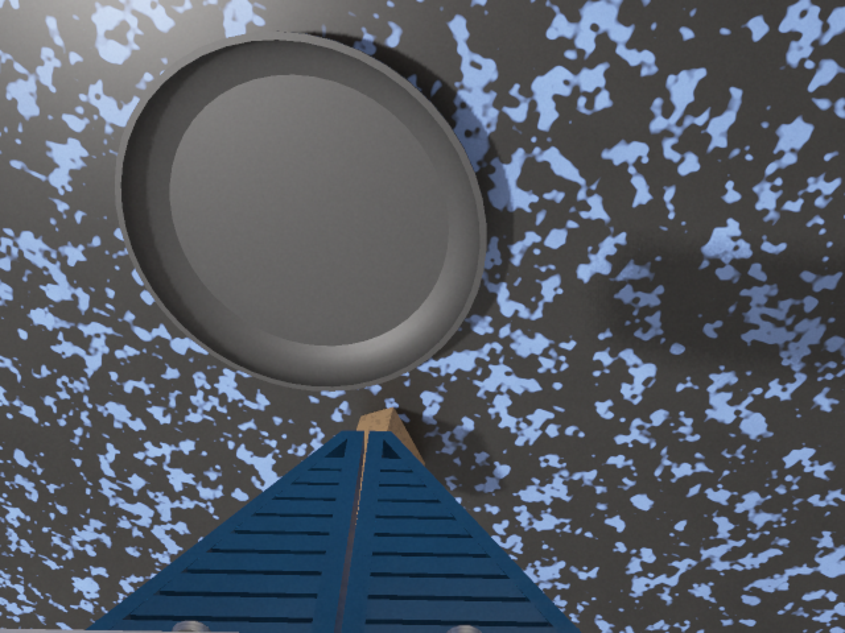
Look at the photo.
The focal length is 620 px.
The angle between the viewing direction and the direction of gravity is 30 deg.
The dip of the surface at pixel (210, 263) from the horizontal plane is 0 deg.
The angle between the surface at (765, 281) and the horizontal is 0 deg.
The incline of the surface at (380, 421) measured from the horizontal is 90 deg.
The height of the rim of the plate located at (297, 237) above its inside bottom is 0.5 inches.
